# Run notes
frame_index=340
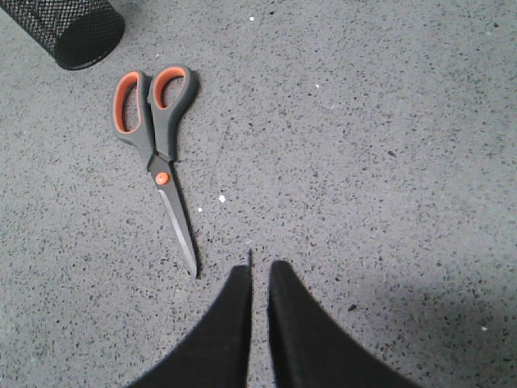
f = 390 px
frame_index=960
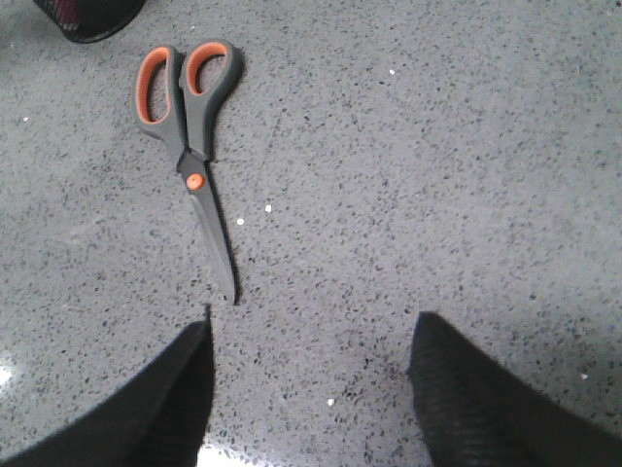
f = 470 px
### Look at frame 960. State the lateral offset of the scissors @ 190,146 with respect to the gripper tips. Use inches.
With respect to the gripper tips, the lateral displacement of the scissors @ 190,146 is 3.0 inches left.

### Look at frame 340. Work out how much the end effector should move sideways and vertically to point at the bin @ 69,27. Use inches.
Aiming the tool tip at the bin @ 69,27 without moving forward requires 7.1 inches left and 3.1 inches up.

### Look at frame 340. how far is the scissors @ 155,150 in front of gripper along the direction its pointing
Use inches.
Looking down the gripper's axis, the fingertips are behind the scissors @ 155,150 by 7.9 inches.

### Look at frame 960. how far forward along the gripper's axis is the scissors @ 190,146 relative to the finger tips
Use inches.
Along the tool axis, the scissors @ 190,146 sit beyond the tool tip by 7.8 inches.

